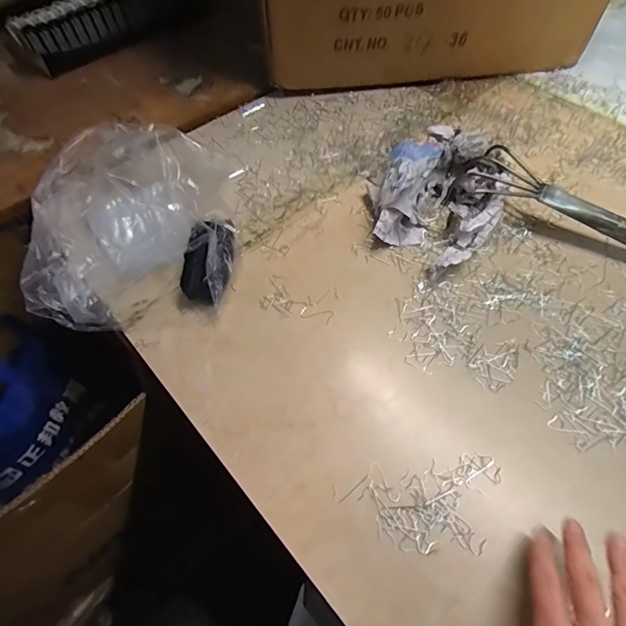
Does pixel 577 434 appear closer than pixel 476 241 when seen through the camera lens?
Yes

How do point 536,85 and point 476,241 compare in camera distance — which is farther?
point 536,85

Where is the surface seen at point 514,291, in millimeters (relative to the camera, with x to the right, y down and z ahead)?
(223, -24, 465)

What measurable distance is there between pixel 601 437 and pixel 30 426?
723 mm

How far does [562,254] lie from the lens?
49.3cm

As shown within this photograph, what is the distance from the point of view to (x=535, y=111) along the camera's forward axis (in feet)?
2.125

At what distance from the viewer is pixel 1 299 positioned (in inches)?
23.30

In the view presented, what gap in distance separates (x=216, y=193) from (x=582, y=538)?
49.1 centimetres

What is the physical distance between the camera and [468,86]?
0.694 metres

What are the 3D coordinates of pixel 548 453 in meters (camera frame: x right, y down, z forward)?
(0.207, 0.124, 0.370)

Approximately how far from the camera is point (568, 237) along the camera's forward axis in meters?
0.510

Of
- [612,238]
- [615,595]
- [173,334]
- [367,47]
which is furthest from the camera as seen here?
[367,47]

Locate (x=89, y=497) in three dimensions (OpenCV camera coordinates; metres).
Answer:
(-0.260, 0.214, 0.490)

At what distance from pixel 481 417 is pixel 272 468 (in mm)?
197

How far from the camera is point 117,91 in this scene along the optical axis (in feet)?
2.467

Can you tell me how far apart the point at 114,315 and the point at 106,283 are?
4.5cm

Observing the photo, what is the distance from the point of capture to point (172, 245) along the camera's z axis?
1.597ft

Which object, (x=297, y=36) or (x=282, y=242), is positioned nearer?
(x=282, y=242)

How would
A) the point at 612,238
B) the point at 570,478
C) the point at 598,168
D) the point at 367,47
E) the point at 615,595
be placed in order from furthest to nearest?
1. the point at 367,47
2. the point at 598,168
3. the point at 612,238
4. the point at 570,478
5. the point at 615,595

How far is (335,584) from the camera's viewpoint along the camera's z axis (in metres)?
0.323

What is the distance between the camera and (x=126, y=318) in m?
0.461

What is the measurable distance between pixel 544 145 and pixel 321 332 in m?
0.445

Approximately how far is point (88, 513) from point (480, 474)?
0.458 metres
